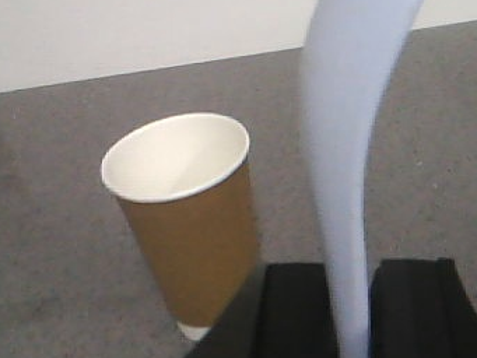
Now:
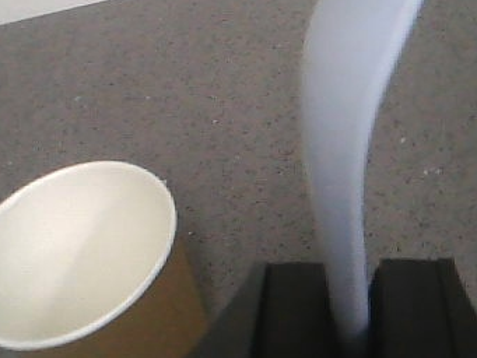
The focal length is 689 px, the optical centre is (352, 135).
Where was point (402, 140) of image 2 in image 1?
[418, 163]
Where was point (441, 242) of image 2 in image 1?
[442, 231]
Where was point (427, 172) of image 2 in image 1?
[436, 186]
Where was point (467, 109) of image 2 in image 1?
[473, 146]
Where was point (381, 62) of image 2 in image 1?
moved
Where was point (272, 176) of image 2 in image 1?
hidden
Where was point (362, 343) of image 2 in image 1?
on the gripper
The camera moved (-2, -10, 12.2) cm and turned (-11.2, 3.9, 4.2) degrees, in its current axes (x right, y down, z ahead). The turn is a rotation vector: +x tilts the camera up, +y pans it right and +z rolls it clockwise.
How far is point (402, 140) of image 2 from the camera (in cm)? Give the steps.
Match in image 1: (418, 163)
Lens distortion: small
With the camera's turn undone = (418, 163) rotated by (11.2, -3.9, -4.2) degrees = (368, 24)
Parallax in y = 24 - 140 = -116 px
Pixels from centre = 24 - 135 = -111 px
Depth = (focal length * move down - pixels from centre * move ahead) / parallax = (689 * (-10) - (-111) * 12.2) / (-116) = (-6890 - (-1354.2)) / (-116) = -5535.8 / (-116) = 47.7 cm
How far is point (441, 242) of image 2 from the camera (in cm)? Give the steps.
Match in image 1: (442, 231)
Lens distortion: small
With the camera's turn undone = (442, 231) rotated by (11.2, -3.9, -4.2) degrees = (396, 91)
Parallax in y = 91 - 242 = -151 px
Pixels from centre = 91 - 135 = -44 px
Depth = (focal length * move down - pixels from centre * move ahead) / parallax = (689 * (-10) - (-44) * 12.2) / (-151) = (-6890 - (-536.8)) / (-151) = -6353.2 / (-151) = 42.1 cm
